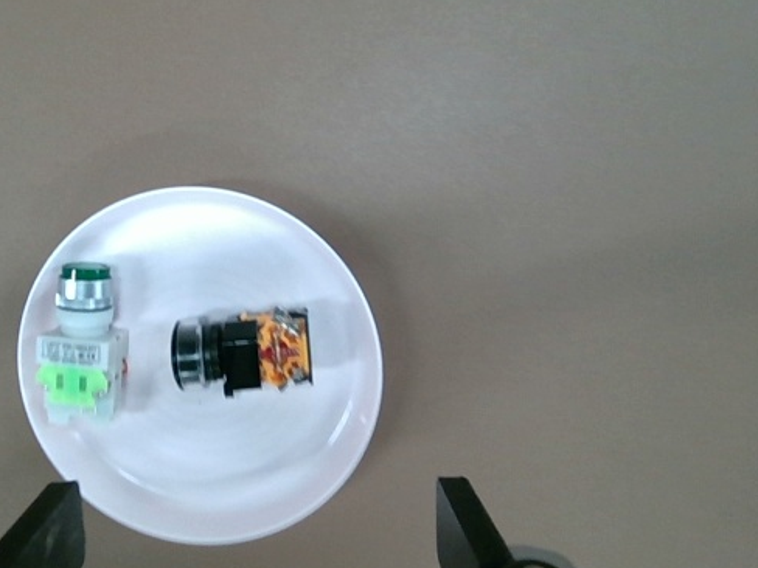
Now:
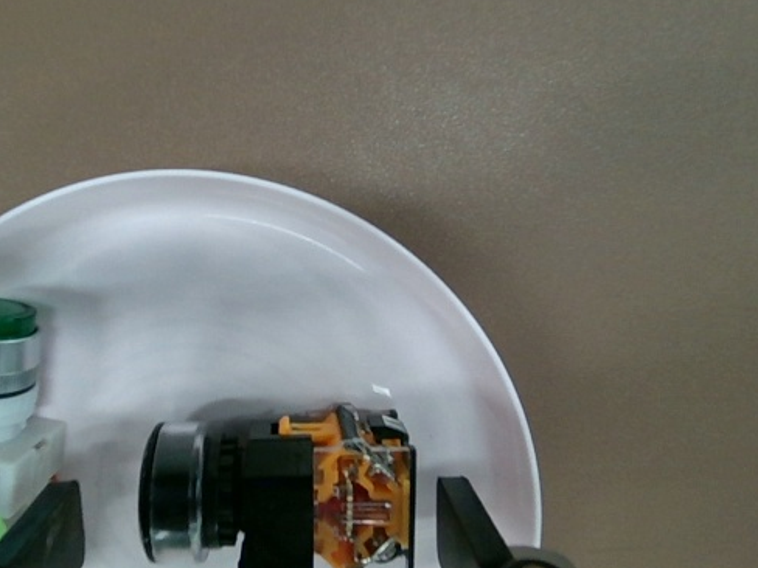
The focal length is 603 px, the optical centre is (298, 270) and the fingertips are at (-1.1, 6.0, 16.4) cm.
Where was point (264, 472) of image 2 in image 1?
[232, 340]
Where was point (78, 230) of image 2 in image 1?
[128, 223]
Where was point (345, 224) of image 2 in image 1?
[272, 211]
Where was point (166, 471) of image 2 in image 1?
[184, 344]
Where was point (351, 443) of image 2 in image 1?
[276, 320]
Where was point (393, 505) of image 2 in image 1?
[300, 349]
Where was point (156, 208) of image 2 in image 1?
[169, 208]
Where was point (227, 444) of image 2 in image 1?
[214, 328]
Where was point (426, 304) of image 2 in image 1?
[317, 250]
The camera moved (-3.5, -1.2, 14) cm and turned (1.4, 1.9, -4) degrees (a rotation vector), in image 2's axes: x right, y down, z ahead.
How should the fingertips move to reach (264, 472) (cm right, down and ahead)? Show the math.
Match in image 1: (232, 340)
Lens distortion: small
Without the rotation = (232, 340) rotated by (-1.4, -1.9, 4) degrees = (206, 350)
Shift in y = 350 - 472 = -122 px
Pixels from centre = 350 - 270 = 80 px
Depth = (focal length * move down - pixels from centre * move ahead) / shift = (603 * (-1.2) - 80 * 14) / (-122) = (-723.6 - 1120) / (-122) = -1843.6 / (-122) = 15.1 cm
Right of the camera = (x - centre x) * depth / focal length = (264 - 298) * 15.1 / 603 = -0.9 cm
Down from the camera = (y - centre y) * depth / focal length = (472 - 270) * 15.1 / 603 = 5.1 cm
From the fingertips = (right, down, depth) - fingertips = (-0.9, 5.1, 15.1) - (-1.1, 6.0, 16.4) = (0.2, -0.9, -1.3) cm
Between the fingers? maybe
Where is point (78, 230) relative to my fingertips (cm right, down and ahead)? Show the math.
Match in image 1: (128, 223)
Lens distortion: small
Without the rotation = (128, 223) rotated by (-1.4, -1.9, 4) degrees = (110, 225)
Shift in x = 110 - 78 = 32 px
Pixels from centre = 110 - 298 = -188 px
Depth = (focal length * move right - pixels from centre * move ahead) / shift = (603 * (-3.5) - (-188) * 14) / 32 = (-2110.5 - (-2632)) / 32 = 521.5 / 32 = 16.3 cm
Right of the camera = (x - centre x) * depth / focal length = (78 - 298) * 16.3 / 603 = -5.9 cm
Down from the camera = (y - centre y) * depth / focal length = (230 - 270) * 16.3 / 603 = -1.1 cm
From the fingertips = (right, down, depth) - fingertips = (-5.9, -1.1, 16.3) - (-1.1, 6.0, 16.4) = (-4.8, -7.1, -0.1) cm
Between the fingers? no
